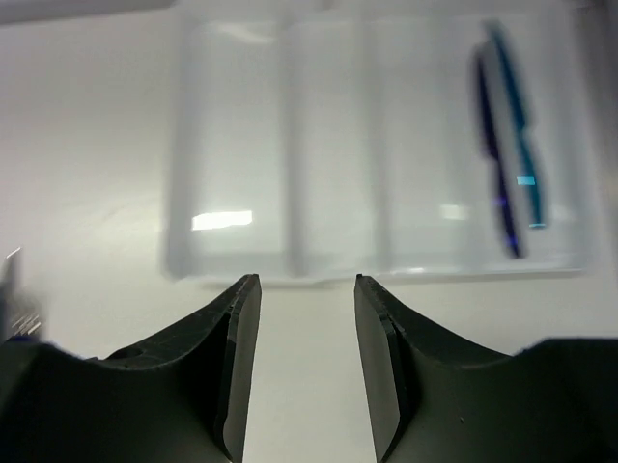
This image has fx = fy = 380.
The teal utensil at <517, 126> to the dark blue-purple utensil at <488, 118>, how far? Round it. Use a full sentence.
Measured point to point, the teal utensil at <517, 126> and the dark blue-purple utensil at <488, 118> are 0.03 m apart.
Find the distance between the teal utensil at <517, 126> and the camera. Round it. Use a full sentence.
The camera sees the teal utensil at <517, 126> at a depth of 0.36 m.
Checking: how far is the surface at <555, 31> from my camera right now? Round it. Use a full sentence.
The surface at <555, 31> has a depth from the camera of 0.37 m.
0.77 m: is the dark blue-purple utensil at <488, 118> farther than that from the camera? (Y/N)
N.
I need the actual distance from the surface at <595, 87> to the surface at <555, 31>, not the on-screen one. Round it. Use a full sentence.
Between the surface at <595, 87> and the surface at <555, 31>, the distance is 0.07 m.
Depth of the surface at <595, 87> from the viewer? Round it. Use a full sentence.
As far as I can tell, the surface at <595, 87> is 0.38 m from the camera.
Tell me how far into the scene the surface at <506, 242> sits, measured from the camera. Round it. Use a full sentence.
The range from the camera to the surface at <506, 242> is 0.35 m.
Check: the surface at <233, 94> nearer than 0.7 m to camera? (Y/N)
Y.
